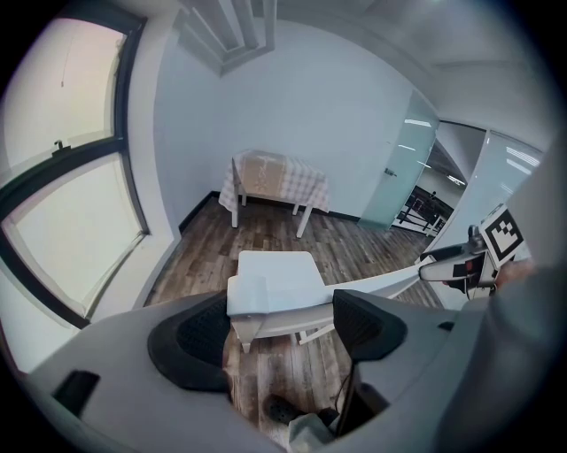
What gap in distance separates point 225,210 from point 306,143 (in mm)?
1296

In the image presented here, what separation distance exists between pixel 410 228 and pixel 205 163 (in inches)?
175.28

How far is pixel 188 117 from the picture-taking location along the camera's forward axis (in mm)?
770

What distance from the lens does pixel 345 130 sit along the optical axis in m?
1.384

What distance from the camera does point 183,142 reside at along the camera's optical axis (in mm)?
840

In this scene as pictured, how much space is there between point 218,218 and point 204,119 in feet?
3.558

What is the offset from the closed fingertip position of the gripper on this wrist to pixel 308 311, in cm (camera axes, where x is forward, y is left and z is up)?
(-1.8, -1.0, -1.2)

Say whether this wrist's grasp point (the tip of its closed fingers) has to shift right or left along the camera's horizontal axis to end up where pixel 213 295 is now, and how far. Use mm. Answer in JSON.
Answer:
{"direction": "left", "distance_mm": 51}

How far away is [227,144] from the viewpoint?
4.585 feet

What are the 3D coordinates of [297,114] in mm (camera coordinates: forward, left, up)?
(1265, -132, 1288)

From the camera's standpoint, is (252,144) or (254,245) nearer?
(254,245)

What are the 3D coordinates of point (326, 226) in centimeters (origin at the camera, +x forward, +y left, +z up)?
(187.7, -58.6, 1.2)

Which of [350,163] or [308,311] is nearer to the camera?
[308,311]

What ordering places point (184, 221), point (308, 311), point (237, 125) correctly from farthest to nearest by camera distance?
1. point (237, 125)
2. point (184, 221)
3. point (308, 311)

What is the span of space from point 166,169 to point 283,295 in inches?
45.02

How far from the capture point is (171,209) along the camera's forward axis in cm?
86.2

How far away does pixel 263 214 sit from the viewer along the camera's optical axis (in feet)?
5.637

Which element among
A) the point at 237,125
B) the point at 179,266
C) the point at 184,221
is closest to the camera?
the point at 179,266

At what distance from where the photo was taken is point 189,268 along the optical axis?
88.0 cm

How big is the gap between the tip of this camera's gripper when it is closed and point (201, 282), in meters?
1.007

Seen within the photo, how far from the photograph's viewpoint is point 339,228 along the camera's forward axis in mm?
1904

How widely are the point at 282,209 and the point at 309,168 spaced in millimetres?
914

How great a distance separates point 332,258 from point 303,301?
1400 mm

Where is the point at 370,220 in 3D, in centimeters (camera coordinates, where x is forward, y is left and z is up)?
(211.7, -148.9, 10.8)

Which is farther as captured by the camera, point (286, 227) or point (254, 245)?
point (286, 227)

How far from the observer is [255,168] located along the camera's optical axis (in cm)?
100.3

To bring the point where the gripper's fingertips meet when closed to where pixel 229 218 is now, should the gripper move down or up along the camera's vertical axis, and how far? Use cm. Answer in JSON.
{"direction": "up", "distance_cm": 14.5}
